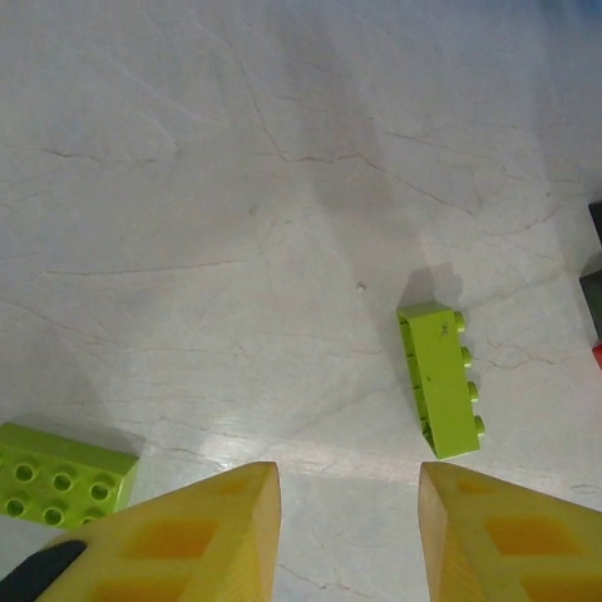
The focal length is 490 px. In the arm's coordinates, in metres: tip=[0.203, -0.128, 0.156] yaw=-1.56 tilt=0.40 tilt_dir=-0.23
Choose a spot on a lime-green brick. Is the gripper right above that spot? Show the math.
Lime-green brick: pixel (30, 475)
Where the gripper would land: (315, 358)
Gap right in the picture ≈ -0.124 m
Gap up in the picture ≈ -0.046 m
Picture right, in the arm's axes = (cos(yaw), sin(yaw)) = (cos(-1.56), sin(-1.56)) = (0.011, -1.000)
Picture up, in the arm's axes = (-sin(yaw), cos(yaw)) = (1.000, 0.011)
Move = gap right × picture right + gap up × picture up = -0.124 × (0.011, -1.000) + (-0.046) × (1.000, 0.011) = (-0.047, 0.123) m
Target = tip + move = (0.203, -0.128) + (-0.047, 0.123) = (0.156, -0.005) m
Distance to move = √((-0.047)² + 0.123²) = 0.132 m
Lined up (within 0.02 m)? 0.132 ≥ 0.02, so no
